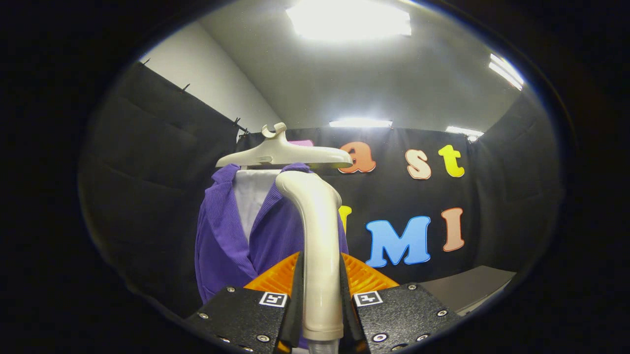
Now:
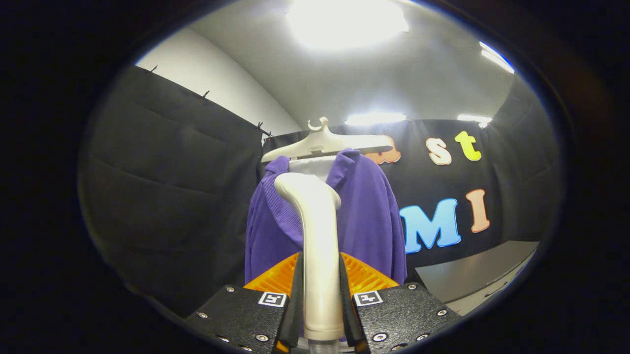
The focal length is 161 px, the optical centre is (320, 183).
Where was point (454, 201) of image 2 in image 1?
[427, 219]
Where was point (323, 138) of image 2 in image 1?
[276, 147]
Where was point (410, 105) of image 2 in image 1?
[400, 112]
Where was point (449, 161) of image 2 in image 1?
[427, 176]
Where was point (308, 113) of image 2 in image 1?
[294, 111]
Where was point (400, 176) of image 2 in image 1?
[373, 188]
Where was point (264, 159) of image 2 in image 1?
[217, 164]
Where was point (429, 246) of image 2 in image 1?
[395, 262]
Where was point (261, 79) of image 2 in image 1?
[251, 74]
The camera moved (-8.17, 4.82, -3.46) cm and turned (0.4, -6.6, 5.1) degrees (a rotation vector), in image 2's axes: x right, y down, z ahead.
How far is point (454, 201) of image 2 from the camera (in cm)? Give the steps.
In image 1: (427, 219)
Lens distortion: too large to triangulate
Depth ≈ 67.2 cm
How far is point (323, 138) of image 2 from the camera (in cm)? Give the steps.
In image 1: (276, 147)
Lens distortion: too large to triangulate
Depth ≈ 42.9 cm
